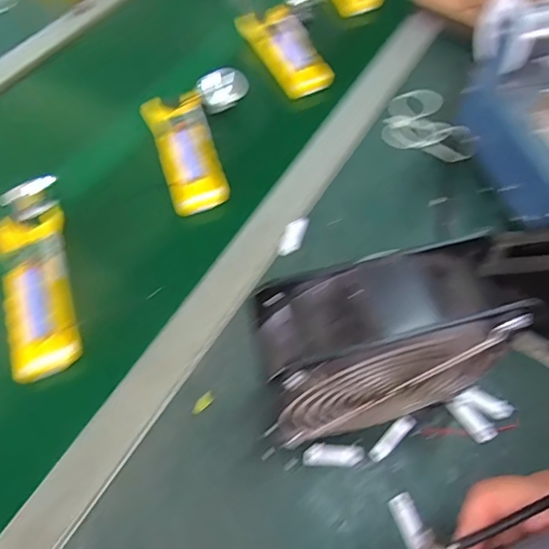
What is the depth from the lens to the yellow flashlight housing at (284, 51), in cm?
60.0
